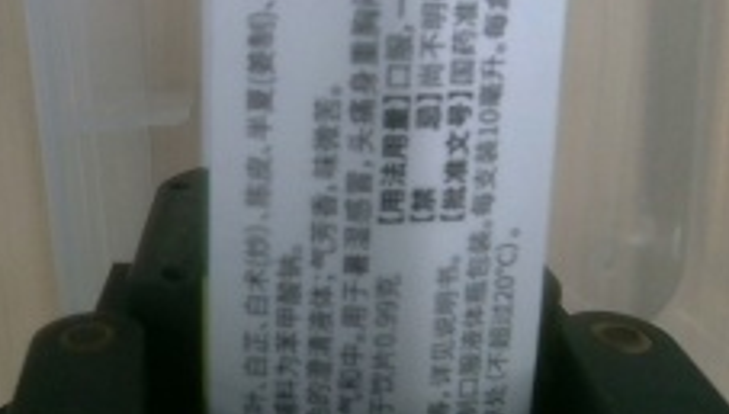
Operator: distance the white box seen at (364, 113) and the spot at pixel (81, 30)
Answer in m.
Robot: 0.17
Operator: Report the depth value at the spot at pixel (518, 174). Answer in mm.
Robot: 69
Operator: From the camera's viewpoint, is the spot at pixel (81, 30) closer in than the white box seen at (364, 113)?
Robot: No.
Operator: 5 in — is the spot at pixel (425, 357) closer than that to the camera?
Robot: Yes.
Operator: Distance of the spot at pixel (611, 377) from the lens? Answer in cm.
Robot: 7
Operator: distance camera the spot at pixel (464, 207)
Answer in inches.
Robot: 3
